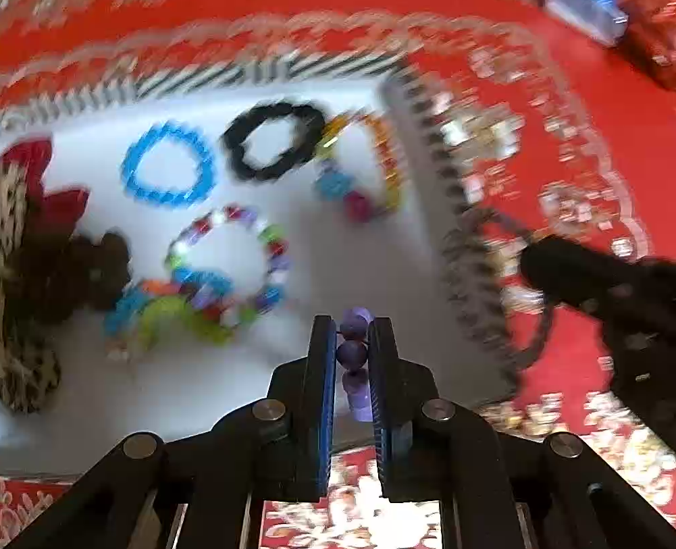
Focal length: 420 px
white tray position in the image - [246, 78]
pixel [343, 273] distance from viewpoint - 0.236 metres
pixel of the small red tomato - not in frame
